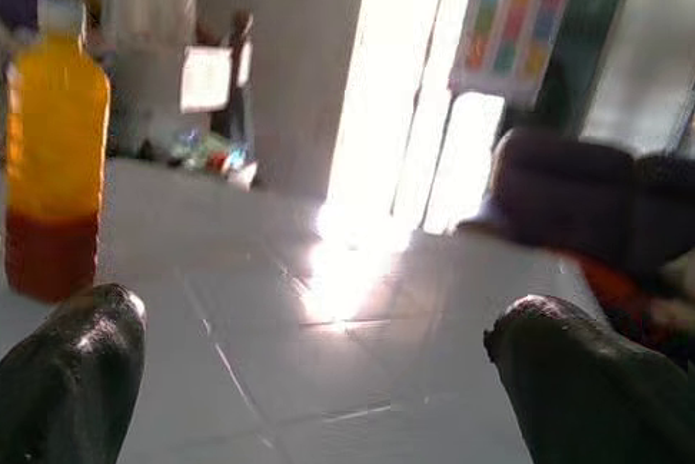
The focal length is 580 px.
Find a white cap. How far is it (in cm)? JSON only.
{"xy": [62, 13], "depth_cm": 35.7}
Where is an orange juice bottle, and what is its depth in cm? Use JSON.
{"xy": [57, 89], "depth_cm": 36.6}
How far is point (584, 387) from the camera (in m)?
0.08
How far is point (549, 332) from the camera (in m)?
0.09
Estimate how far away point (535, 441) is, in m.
0.09
